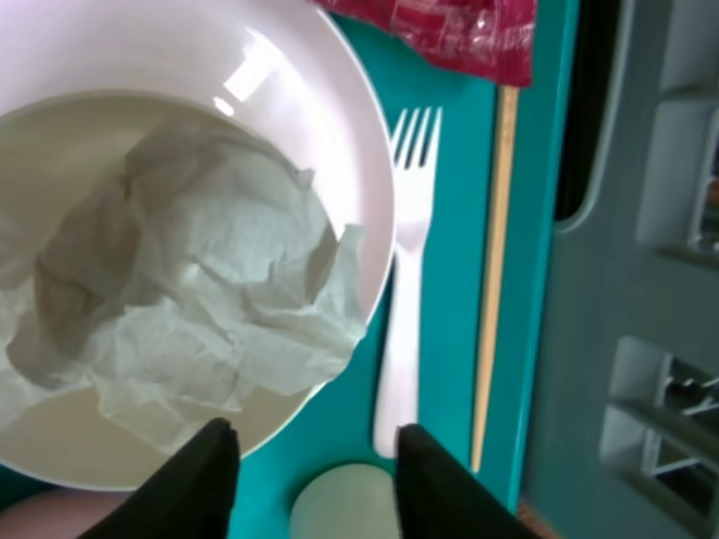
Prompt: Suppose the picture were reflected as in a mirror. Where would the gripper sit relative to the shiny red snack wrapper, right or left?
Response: Right

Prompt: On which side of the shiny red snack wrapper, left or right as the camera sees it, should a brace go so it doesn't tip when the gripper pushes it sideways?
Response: Right

